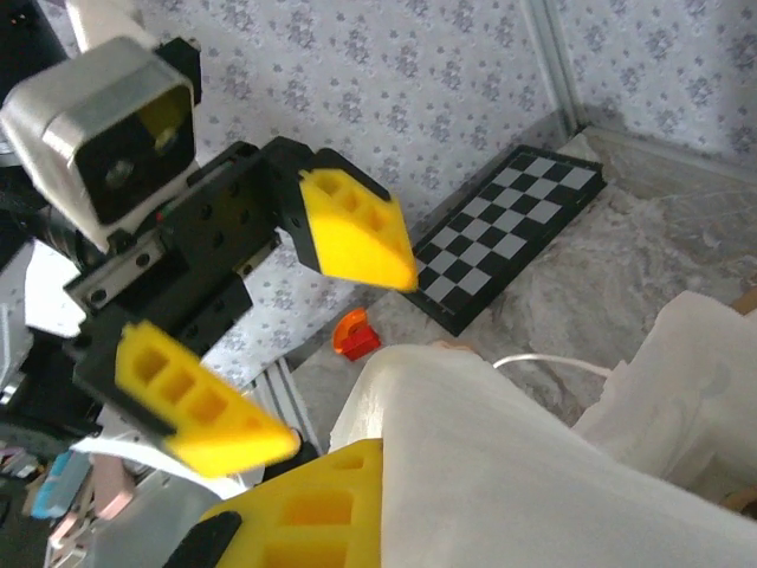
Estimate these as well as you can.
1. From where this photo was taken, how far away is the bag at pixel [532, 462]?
around 7.0 cm
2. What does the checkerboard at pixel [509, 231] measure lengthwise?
around 35.9 cm
